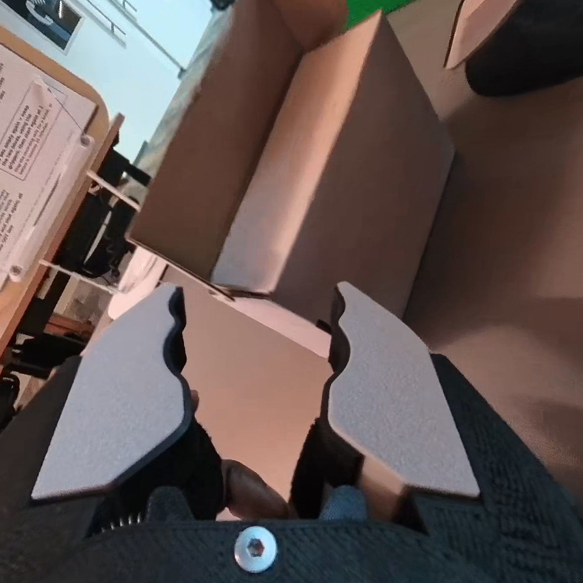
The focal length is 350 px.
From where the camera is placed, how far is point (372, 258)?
190mm

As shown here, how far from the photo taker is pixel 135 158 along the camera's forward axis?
4.45m

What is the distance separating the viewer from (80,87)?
455 millimetres

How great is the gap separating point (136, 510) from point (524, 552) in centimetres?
6.5

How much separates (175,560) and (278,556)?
1.4 cm

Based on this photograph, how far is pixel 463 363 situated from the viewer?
0.19 meters

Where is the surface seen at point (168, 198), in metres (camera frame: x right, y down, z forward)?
(-0.056, -0.042, 0.153)

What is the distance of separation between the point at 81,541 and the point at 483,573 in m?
0.06

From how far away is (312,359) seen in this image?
0.25 meters

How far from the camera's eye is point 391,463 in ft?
0.21

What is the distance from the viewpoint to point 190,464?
7.2cm

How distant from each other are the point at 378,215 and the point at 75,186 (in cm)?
44.7

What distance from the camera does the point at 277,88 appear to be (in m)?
0.20

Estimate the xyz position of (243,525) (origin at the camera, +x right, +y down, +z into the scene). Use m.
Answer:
(-0.007, 0.035, 0.050)

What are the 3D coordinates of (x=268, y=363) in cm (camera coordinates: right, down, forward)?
(-2.1, 5.9, 27.9)

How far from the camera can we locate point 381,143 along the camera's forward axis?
0.19m

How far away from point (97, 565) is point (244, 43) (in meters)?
0.21
